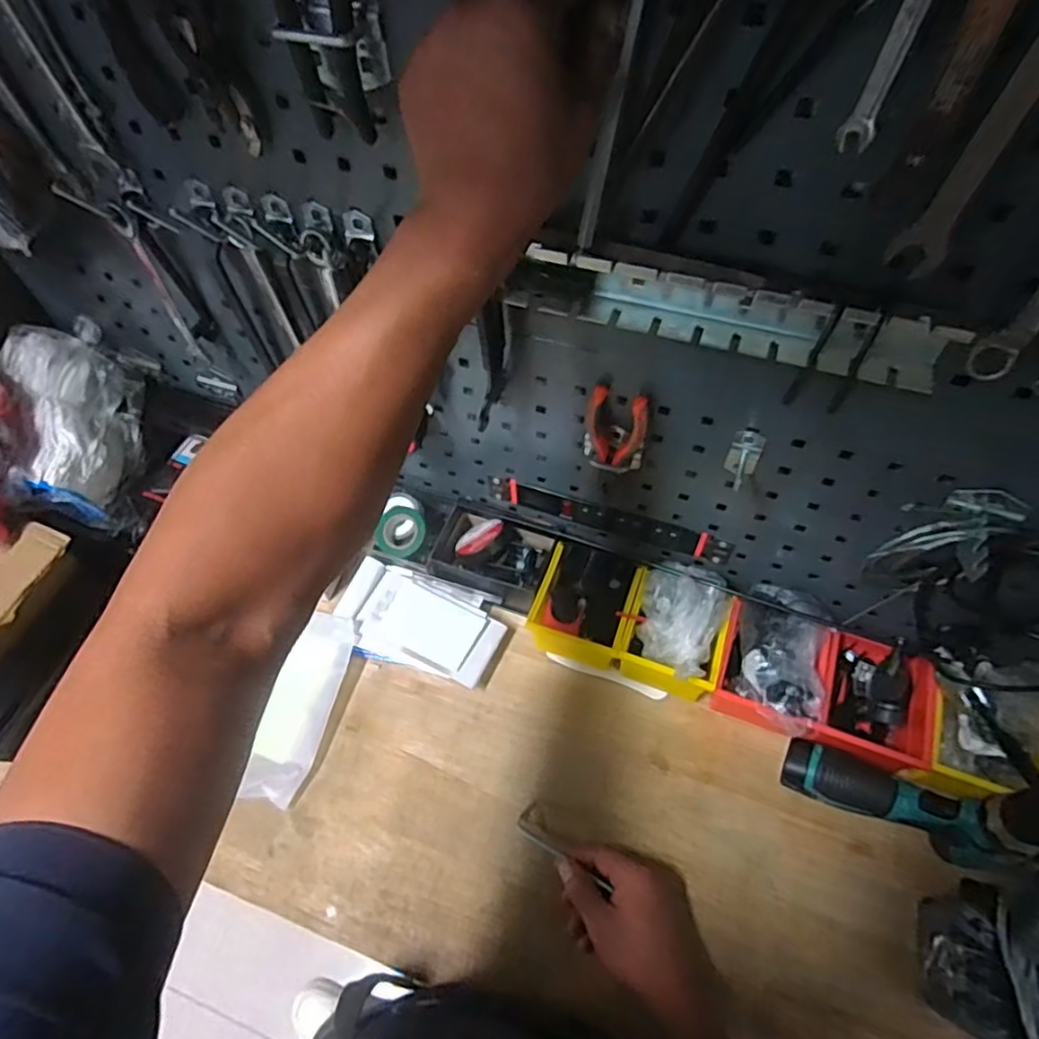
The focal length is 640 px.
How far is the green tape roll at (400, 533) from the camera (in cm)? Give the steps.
Edges: (400, 506), (400, 559)
Real size ~ 6.5 cm
Apparent size = 559 - 506 = 53 px
Distance = focal length * real size / apparent size = 640 * 6.5 / 53 = 78.5 cm
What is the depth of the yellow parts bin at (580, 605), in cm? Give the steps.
Edges: (596, 551), (566, 658)
Real size ~ 13.1 cm
Apparent size = sqrt((596 - 566)**2 + (658 - 551)**2) = 111 px
Distance = focal length * real size / apparent size = 640 * 13.1 / 111 = 75.5 cm
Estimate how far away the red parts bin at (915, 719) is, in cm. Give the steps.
Edges: (874, 640), (874, 764)
Real size ~ 13.1 cm
Apparent size = 764 - 640 = 124 px
Distance = focal length * real size / apparent size = 640 * 13.1 / 124 = 67.6 cm
